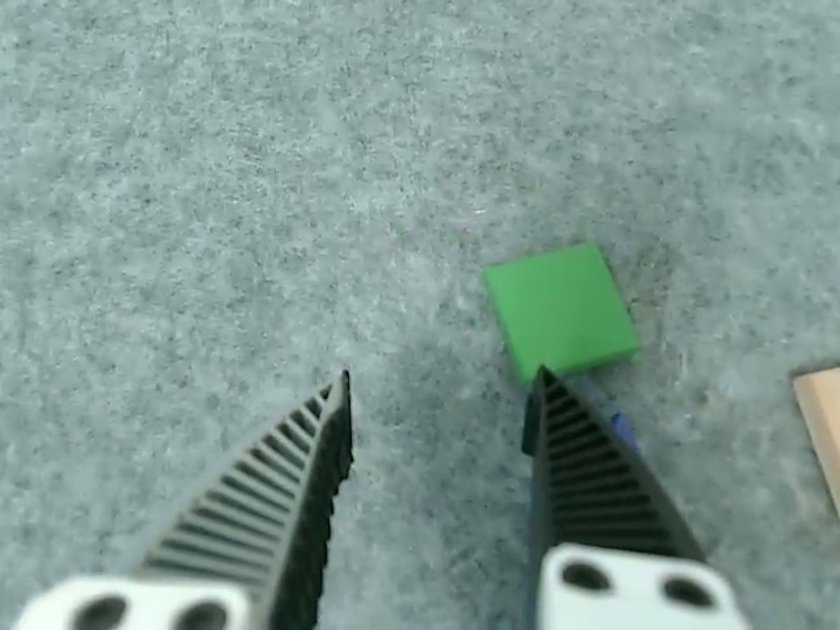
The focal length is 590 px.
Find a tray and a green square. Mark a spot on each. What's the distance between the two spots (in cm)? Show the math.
Tray: pixel (820, 420), depth: about 16.2 cm
Green square: pixel (561, 311), depth: about 16.5 cm
Gap in the image plane: about 7.6 cm
Depth gap = 16.5 - 16.2 = 0.3 cm
Straight-line distance = sqrt(gap in the image plane^2 + depth gap^2) = sqrt(7.6^2 + 0.3^2) = 7.6 cm
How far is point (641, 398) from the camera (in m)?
0.170
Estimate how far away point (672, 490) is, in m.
0.163
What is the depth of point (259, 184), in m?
0.191
